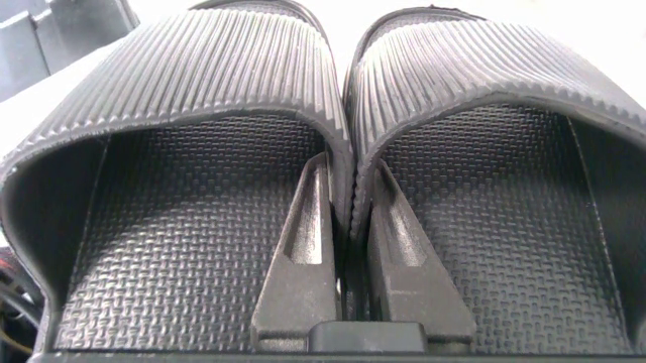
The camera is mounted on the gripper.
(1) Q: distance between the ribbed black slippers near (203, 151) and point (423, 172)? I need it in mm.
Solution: The real-world distance between the ribbed black slippers near (203, 151) and point (423, 172) is approximately 76 mm.
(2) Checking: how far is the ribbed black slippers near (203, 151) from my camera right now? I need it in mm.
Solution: Measured from the camera, the ribbed black slippers near (203, 151) are 113 mm away.
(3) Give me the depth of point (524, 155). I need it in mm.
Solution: From the look of it, point (524, 155) is 121 mm from the camera.
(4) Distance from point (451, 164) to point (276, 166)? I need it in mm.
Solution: As the crow flies, point (276, 166) to point (451, 164) is 63 mm.
